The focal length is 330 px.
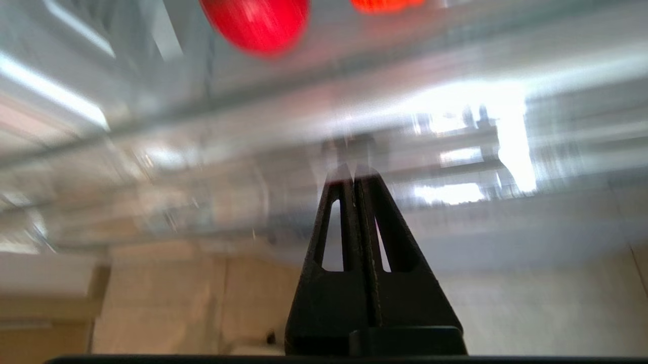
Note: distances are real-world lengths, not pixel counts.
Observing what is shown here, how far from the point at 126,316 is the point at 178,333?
32.4cm

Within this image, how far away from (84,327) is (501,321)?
1626mm

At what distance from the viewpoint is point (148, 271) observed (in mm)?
1461

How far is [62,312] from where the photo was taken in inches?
51.93

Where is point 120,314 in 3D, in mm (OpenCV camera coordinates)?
(-919, 595, 1460)

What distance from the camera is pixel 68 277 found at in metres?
1.364

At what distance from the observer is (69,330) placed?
1.337 meters

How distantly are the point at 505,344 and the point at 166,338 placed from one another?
1238mm

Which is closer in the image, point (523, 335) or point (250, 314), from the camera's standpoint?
point (523, 335)

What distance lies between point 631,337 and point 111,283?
1.910 m

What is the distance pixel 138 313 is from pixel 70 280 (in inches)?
12.12

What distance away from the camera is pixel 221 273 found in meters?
1.305

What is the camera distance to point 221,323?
4.079 ft

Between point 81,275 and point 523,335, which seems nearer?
point 523,335

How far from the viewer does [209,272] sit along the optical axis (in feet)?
4.357

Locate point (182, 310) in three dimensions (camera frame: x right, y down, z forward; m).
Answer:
(-0.582, 0.524, 1.333)

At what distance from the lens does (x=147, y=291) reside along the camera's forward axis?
1.433m

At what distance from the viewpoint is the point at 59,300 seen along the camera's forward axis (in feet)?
4.319

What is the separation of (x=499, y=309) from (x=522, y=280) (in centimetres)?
10.2

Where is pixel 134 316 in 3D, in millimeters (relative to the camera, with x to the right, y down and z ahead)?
(-831, 588, 1423)

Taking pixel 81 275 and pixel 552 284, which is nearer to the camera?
pixel 552 284
